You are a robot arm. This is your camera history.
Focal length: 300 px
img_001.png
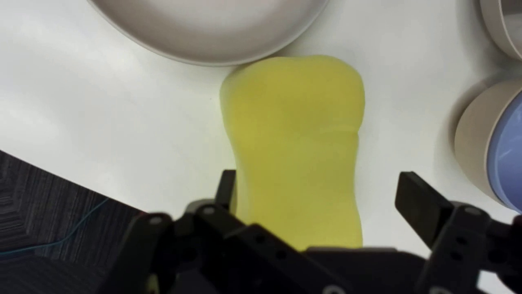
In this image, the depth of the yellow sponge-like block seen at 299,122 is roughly 0.245 meters.
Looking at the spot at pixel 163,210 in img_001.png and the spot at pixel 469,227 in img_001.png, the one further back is the spot at pixel 163,210 in img_001.png.
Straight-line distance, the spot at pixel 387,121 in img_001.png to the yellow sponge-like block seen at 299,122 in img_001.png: 0.156 meters.
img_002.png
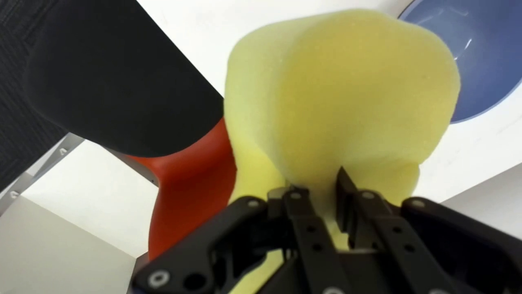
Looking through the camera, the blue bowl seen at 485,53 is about 0.334 meters away.
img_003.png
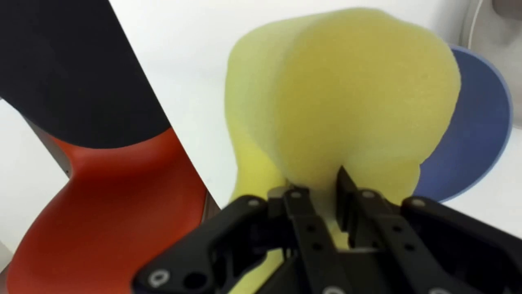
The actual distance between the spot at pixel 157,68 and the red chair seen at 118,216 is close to 0.384 meters.
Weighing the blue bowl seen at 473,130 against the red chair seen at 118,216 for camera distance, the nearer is the blue bowl.
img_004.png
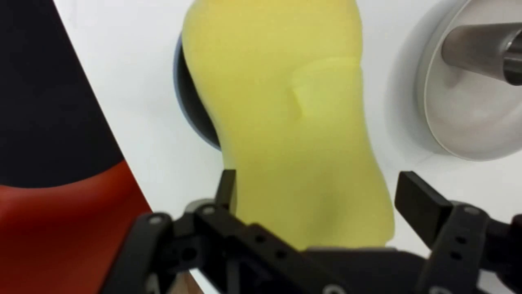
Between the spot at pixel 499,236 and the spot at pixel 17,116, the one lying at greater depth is the spot at pixel 17,116.
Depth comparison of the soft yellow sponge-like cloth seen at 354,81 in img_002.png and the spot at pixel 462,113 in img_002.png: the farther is the spot at pixel 462,113 in img_002.png.
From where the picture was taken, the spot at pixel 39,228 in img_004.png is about 0.630 meters away.
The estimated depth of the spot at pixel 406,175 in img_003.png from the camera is 0.161 meters.
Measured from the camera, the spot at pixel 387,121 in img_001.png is 0.348 meters away.
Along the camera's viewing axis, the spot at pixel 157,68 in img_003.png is 0.328 meters out.
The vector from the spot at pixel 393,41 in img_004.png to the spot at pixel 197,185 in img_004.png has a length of 0.289 meters.
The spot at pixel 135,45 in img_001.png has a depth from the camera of 0.269 meters.
